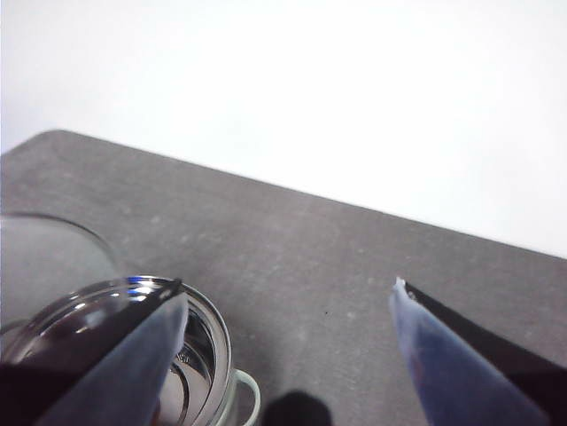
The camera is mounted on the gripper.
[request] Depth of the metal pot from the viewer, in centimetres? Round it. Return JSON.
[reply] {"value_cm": 50}
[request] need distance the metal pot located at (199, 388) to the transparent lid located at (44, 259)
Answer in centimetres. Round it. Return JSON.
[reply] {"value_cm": 38}
